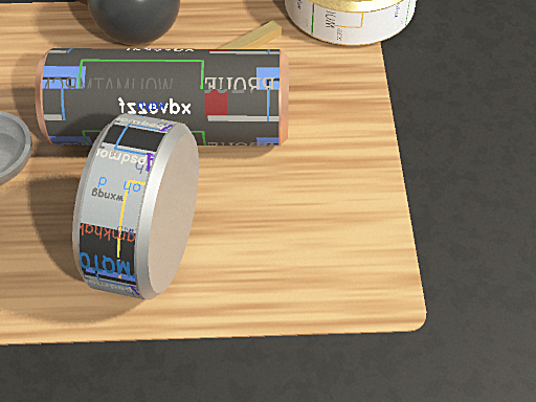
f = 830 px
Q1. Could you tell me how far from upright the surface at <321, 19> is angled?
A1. 0 degrees

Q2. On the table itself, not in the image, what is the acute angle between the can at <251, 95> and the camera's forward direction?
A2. 89 degrees

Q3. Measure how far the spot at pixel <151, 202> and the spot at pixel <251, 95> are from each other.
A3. 10.6 centimeters

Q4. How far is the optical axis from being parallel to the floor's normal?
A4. 37 degrees

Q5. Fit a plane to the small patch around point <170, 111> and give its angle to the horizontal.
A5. 60 degrees

